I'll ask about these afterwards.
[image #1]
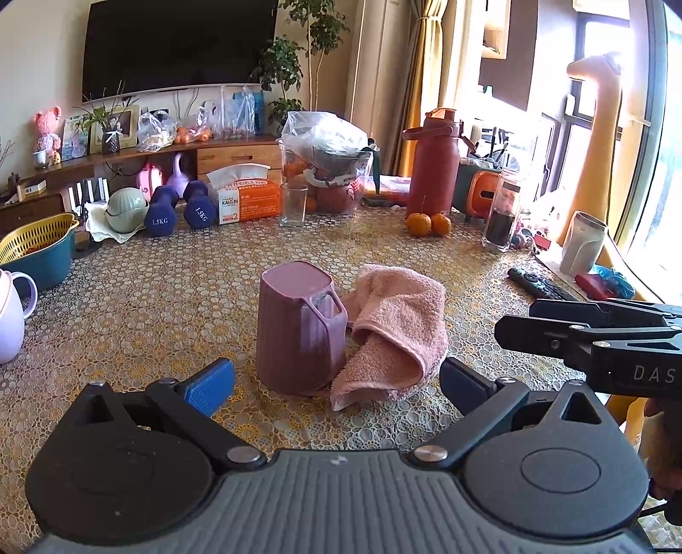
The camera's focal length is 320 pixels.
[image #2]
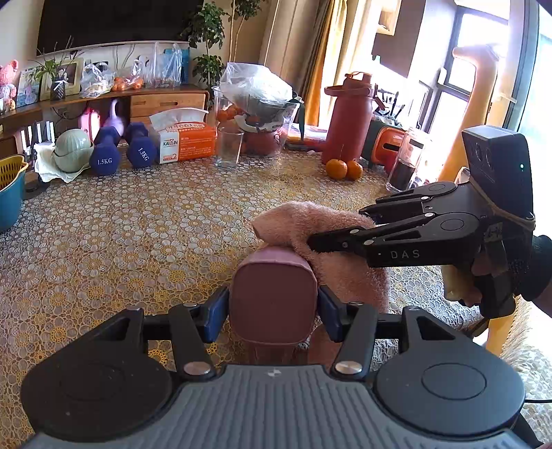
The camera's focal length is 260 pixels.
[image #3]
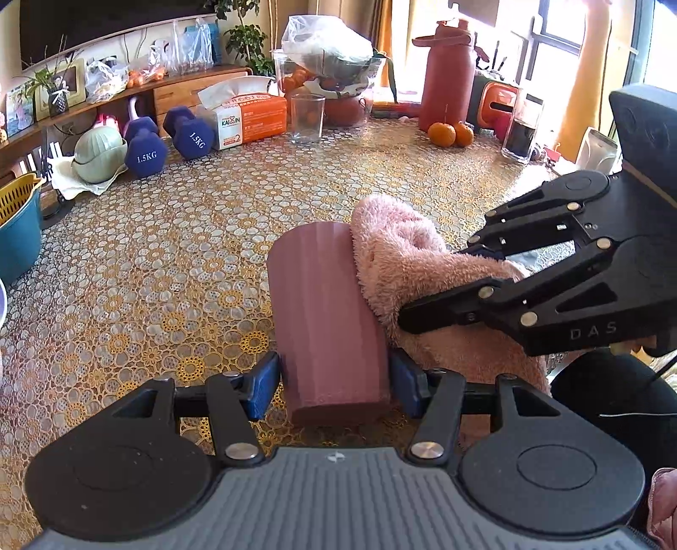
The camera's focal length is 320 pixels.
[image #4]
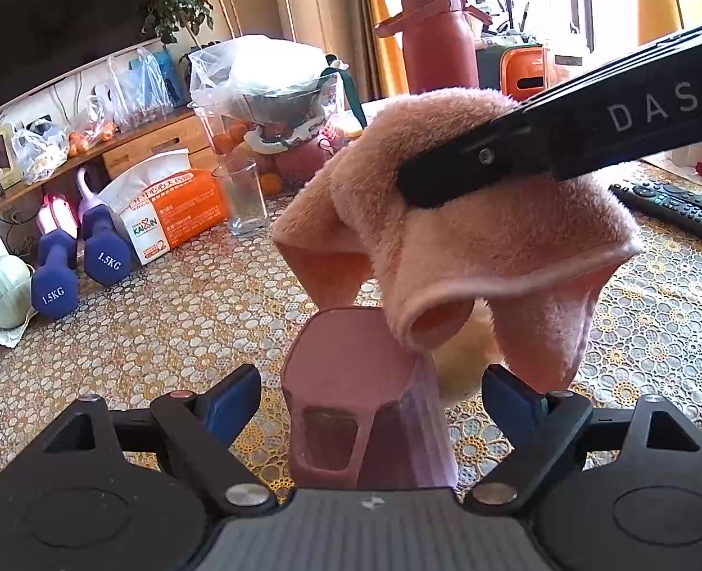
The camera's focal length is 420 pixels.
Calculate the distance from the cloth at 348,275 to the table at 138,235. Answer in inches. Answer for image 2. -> 10.6 in.
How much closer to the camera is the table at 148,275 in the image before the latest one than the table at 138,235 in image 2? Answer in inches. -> 2.5 in.
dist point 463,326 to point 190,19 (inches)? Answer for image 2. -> 79.8 in.
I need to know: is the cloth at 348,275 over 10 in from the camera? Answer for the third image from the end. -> No.
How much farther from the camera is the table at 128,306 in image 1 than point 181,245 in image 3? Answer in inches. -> 2.8 in.
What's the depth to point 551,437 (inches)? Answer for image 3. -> 2.1 in.
